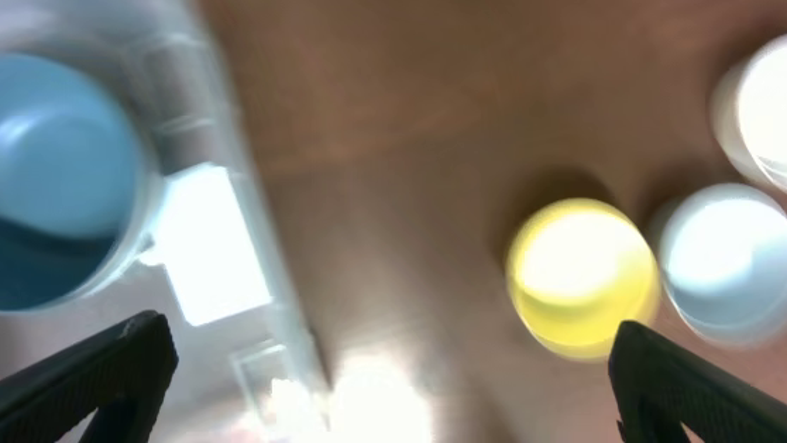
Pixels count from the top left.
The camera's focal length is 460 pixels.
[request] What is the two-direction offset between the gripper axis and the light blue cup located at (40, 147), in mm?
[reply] It's 271 mm to the left and 48 mm down in the gripper's frame.
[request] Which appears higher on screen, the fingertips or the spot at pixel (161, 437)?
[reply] The fingertips are higher in the image.
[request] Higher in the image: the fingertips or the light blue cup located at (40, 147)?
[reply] The light blue cup located at (40, 147) is higher in the image.
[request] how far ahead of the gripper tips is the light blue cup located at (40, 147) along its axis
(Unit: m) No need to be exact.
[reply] 0.26 m ahead.
